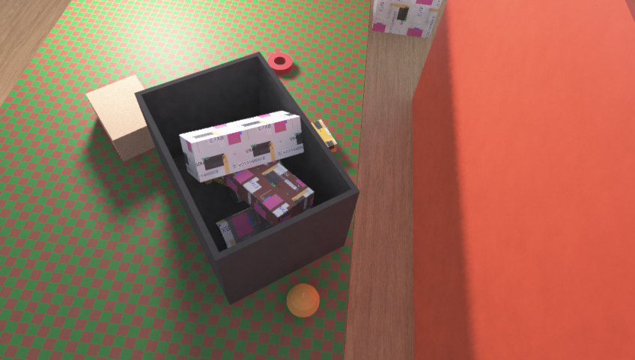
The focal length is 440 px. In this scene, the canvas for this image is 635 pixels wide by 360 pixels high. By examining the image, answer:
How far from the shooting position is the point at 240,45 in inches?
48.78

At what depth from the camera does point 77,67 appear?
3.781 feet

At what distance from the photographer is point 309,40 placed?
127.0cm

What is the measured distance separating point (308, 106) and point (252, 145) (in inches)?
15.01

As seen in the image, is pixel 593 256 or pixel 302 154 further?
pixel 302 154

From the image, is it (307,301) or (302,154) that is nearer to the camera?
(307,301)

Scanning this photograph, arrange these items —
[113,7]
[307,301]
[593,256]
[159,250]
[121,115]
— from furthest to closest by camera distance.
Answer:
[113,7]
[121,115]
[159,250]
[307,301]
[593,256]

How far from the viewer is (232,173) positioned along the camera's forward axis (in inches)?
31.34

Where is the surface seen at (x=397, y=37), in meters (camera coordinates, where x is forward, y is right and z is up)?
(2.439, 0.438, 0.784)

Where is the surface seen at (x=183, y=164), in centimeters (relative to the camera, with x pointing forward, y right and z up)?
(101.0, -30.6, 3.5)

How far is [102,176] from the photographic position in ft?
3.22

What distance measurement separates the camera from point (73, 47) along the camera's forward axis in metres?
1.19

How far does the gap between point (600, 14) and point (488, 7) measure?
58.1 cm

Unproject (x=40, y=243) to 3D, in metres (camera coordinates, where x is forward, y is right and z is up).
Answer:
(0.889, -0.555, -0.127)

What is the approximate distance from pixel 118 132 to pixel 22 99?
13.10 inches

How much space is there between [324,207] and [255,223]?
0.20 m

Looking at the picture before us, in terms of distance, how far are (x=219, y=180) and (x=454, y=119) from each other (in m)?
0.88

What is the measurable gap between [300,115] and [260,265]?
284mm

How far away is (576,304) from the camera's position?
0.66 metres

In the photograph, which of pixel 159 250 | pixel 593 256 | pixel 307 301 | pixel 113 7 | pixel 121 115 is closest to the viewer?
pixel 593 256

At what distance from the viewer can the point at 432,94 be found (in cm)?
177.5

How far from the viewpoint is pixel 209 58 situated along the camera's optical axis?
120.2 cm

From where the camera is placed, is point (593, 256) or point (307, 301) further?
point (307, 301)
